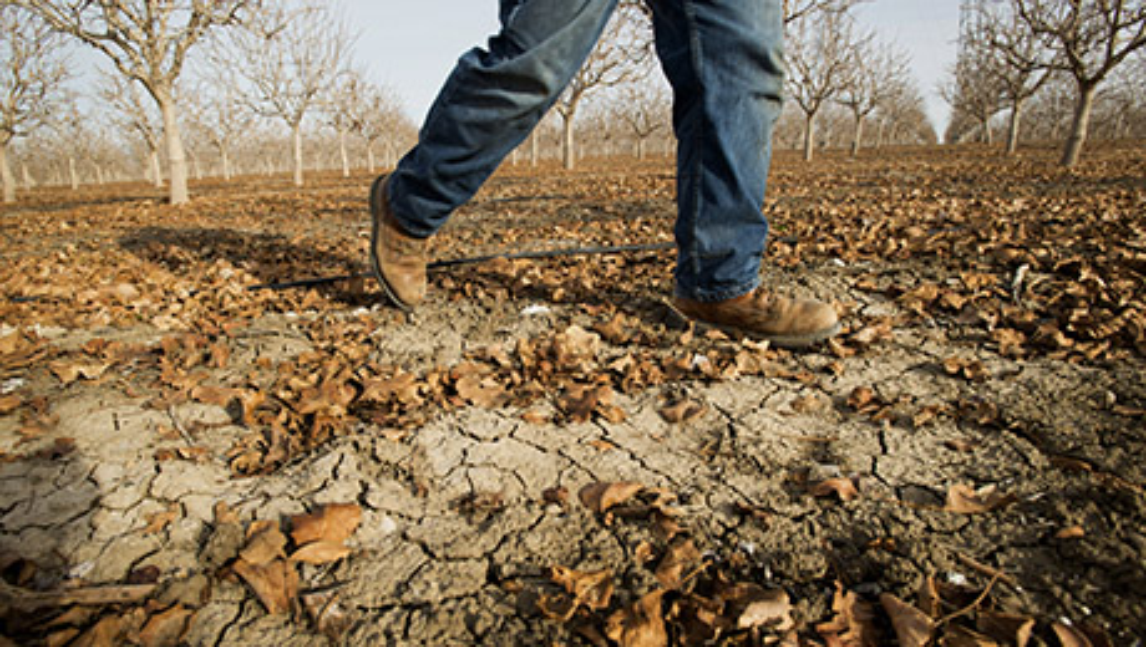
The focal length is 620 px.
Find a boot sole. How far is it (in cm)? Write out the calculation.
Pixel: (763, 337)
Edges: (668, 304), (835, 334)
Span in the image = √((835 - 668)² + (334 - 304)²) = 170 px
Physical span ≈ 28.3 cm
Depth = focal length · physical span / span in the image = 620 · 28.3 / 170 = 103.2 cm
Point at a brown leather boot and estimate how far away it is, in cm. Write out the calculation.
Pixel: (766, 317)
Edges: (673, 307), (838, 327)
Span in the image = √((838 - 673)² + (327 - 307)²) = 166 px
Physical span ≈ 27.6 cm
Depth = focal length · physical span / span in the image = 620 · 27.6 / 166 = 103.1 cm
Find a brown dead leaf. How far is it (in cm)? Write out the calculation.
Pixel: (327, 523)
Edges: (292, 533), (359, 516)
Span in the image = √((359 - 292)² + (533 - 516)²) = 69 px
Physical span ≈ 7.8 cm
Depth = focal length · physical span / span in the image = 620 · 7.8 / 69 = 70.1 cm
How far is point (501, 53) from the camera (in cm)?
86.6
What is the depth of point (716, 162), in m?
0.933
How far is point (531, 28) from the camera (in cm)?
84.3
